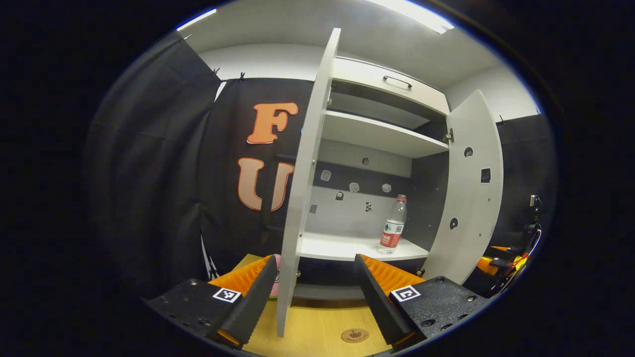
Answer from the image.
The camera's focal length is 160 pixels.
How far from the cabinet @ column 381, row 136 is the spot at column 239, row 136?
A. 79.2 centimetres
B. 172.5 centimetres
A
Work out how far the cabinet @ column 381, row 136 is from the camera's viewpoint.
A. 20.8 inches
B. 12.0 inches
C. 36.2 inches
A
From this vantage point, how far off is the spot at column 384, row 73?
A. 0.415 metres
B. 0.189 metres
A
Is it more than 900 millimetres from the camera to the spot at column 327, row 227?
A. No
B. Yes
A
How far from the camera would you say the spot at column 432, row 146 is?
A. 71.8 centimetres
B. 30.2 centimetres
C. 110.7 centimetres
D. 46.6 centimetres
D
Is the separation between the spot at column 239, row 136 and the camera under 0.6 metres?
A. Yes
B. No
B
